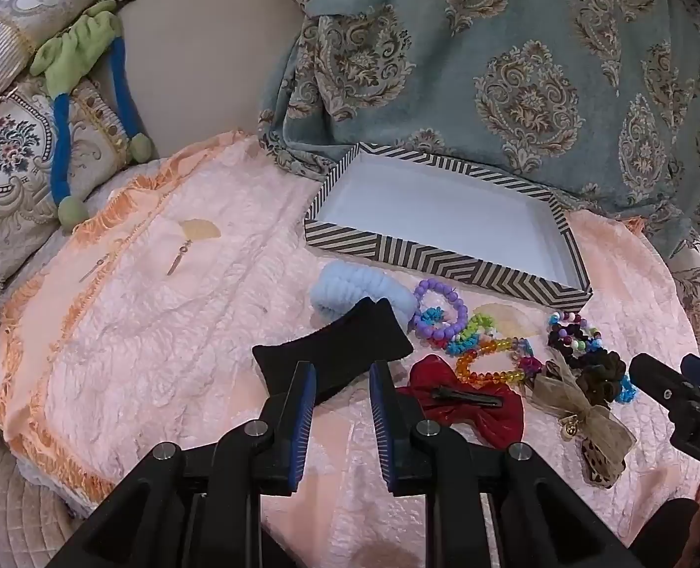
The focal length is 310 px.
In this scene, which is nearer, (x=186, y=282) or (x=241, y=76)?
(x=186, y=282)

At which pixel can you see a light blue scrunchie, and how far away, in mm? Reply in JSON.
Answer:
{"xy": [343, 282], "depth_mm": 240}

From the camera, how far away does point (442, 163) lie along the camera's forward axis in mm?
437

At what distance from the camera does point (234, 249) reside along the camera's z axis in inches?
12.94

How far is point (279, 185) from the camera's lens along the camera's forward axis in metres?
0.421

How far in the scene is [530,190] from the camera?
1.354ft

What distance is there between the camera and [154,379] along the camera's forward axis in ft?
0.650

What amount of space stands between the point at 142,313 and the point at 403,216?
1.053ft

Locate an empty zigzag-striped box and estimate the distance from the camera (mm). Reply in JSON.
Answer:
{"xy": [442, 256], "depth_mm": 284}

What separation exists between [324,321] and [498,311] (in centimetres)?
17.1

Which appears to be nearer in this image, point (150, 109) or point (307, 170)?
point (307, 170)

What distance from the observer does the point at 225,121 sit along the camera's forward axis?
555 mm

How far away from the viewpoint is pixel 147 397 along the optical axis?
0.618 ft

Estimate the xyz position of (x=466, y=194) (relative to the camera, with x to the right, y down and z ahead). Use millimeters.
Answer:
(175, -134, 419)

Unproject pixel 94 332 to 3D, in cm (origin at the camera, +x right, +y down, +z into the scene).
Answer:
(-25.5, 4.7, 22.3)

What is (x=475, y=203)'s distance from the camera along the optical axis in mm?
407

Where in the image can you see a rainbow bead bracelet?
[492,355]

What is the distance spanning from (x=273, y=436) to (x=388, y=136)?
0.488 meters

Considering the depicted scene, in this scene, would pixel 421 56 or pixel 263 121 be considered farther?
pixel 263 121

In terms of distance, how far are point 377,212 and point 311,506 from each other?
32.7 cm
